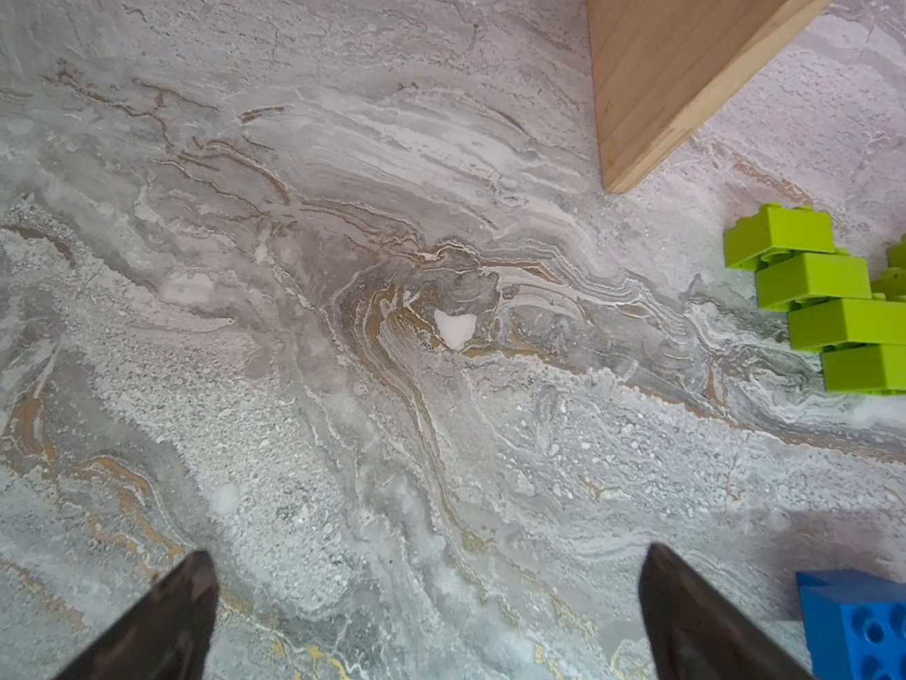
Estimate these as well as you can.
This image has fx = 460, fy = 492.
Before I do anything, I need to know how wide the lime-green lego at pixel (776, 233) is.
2.6 cm
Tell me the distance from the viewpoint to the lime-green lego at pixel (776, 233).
21.9 cm
